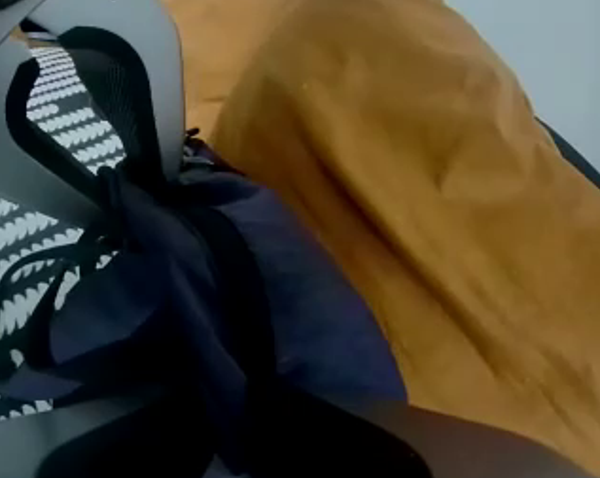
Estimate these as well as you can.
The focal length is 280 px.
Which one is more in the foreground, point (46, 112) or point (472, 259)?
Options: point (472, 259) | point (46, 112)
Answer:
point (472, 259)
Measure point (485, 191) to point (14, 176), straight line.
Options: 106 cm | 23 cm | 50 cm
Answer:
23 cm
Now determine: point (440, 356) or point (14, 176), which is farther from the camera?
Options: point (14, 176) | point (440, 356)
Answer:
point (440, 356)
